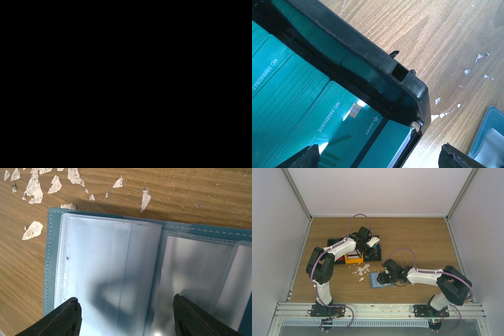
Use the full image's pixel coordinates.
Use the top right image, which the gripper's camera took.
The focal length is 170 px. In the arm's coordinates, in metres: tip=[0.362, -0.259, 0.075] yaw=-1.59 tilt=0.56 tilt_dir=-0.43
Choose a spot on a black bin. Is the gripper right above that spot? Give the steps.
Black bin: at (369, 61)
Spot straight below the gripper: (363, 138)
Error right in the picture ≈ -0.008 m, after correcting for the viewing angle (in raw pixels, the point is right of the landing spot)
Error up in the picture ≈ 0.049 m
Picture right, in the arm's axes = (cos(yaw), sin(yaw)) = (cos(-1.59), sin(-1.59)) = (-0.019, -1.000)
Picture up, in the arm's axes = (-sin(yaw), cos(yaw)) = (1.000, -0.019)
Move = error right * picture right + error up * picture up = -0.008 * (-0.019, -1.000) + 0.049 * (1.000, -0.019) = (0.049, 0.007) m
Goal = tip + move = (0.362, -0.259) + (0.049, 0.007) = (0.411, -0.252) m
Distance to move = sqrt(0.049^2 + 0.007^2) = 0.049 m
Lined up (within 0.02 m)? 0.049 >= 0.02, so no
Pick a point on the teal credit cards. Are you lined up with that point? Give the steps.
Teal credit cards: at (290, 101)
Spot straight below the gripper: (363, 138)
Error right in the picture ≈ -0.056 m
Error up in the picture ≈ 0.032 m
Picture right, in the arm's axes = (cos(yaw), sin(yaw)) = (cos(-1.59), sin(-1.59)) = (-0.019, -1.000)
Picture up, in the arm's axes = (-sin(yaw), cos(yaw)) = (1.000, -0.019)
Move = error right * picture right + error up * picture up = -0.056 * (-0.019, -1.000) + 0.032 * (1.000, -0.019) = (0.033, 0.055) m
Goal = tip + move = (0.362, -0.259) + (0.033, 0.055) = (0.395, -0.204) m
Distance to move = sqrt(0.033^2 + 0.055^2) = 0.064 m
Lined up (within 0.02 m)? 0.064 >= 0.02, so no
